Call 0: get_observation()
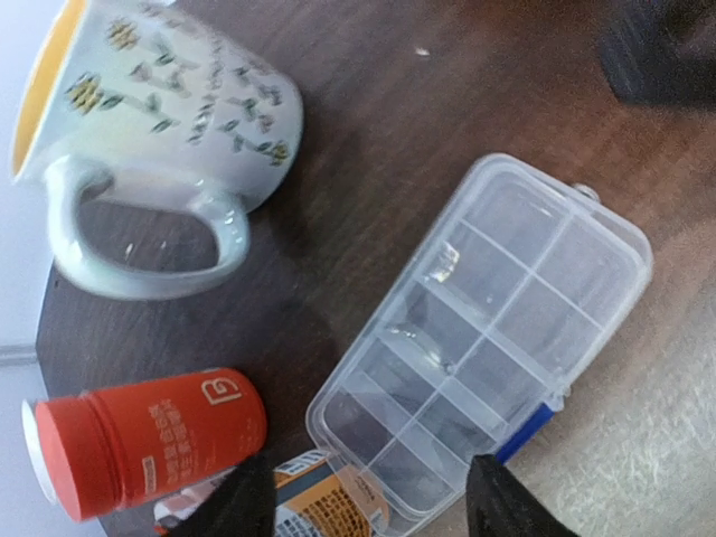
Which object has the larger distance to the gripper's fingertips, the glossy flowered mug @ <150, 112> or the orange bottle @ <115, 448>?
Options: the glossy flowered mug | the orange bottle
the glossy flowered mug
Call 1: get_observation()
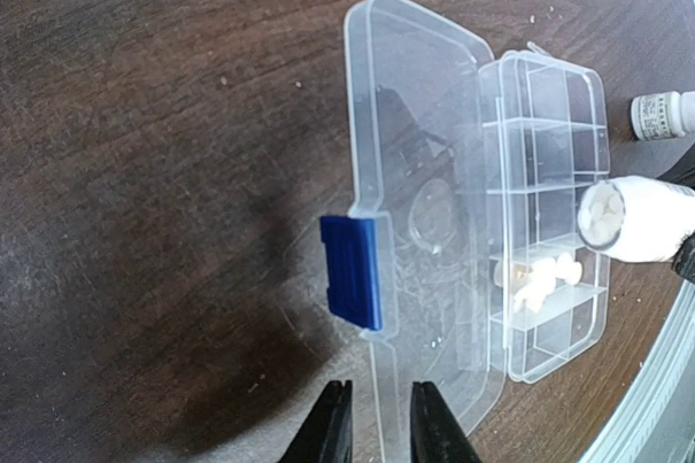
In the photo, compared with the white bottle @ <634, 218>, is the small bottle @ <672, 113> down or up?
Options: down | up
up
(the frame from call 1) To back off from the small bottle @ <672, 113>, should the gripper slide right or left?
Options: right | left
left
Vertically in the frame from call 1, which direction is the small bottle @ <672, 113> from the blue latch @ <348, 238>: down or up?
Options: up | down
up
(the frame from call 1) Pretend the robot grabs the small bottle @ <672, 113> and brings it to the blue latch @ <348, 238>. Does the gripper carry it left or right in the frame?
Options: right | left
left
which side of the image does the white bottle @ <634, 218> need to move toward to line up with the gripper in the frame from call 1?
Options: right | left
left
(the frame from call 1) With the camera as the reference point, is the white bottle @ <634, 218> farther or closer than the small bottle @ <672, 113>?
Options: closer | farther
closer
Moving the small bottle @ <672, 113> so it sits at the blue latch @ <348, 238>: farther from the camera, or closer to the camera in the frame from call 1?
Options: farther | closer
closer
